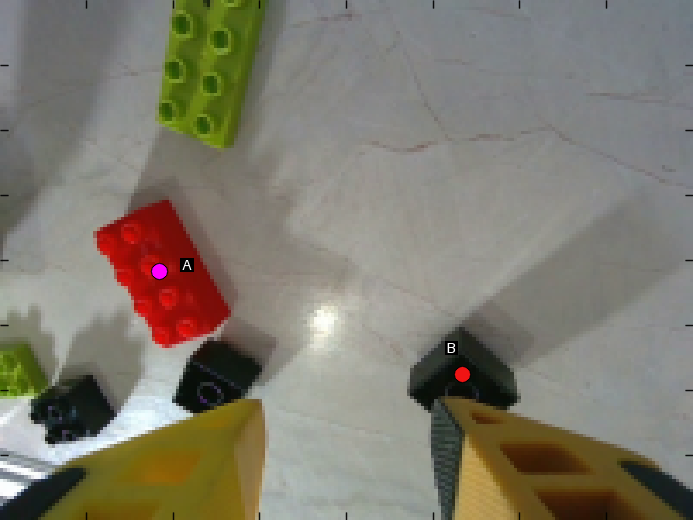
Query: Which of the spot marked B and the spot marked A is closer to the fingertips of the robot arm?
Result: spot marked B
